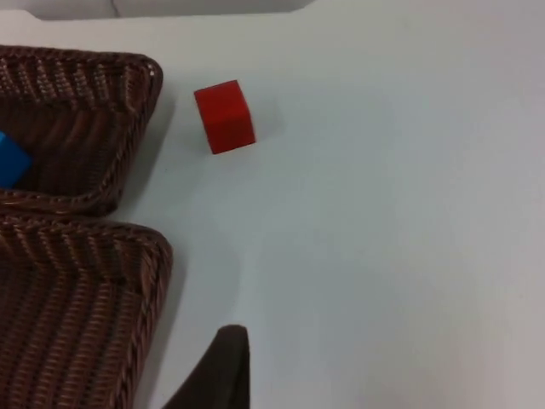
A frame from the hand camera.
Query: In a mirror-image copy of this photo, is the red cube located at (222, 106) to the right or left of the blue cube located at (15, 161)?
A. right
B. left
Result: B.
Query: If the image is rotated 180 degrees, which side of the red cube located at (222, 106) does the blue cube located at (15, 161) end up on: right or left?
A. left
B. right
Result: B.
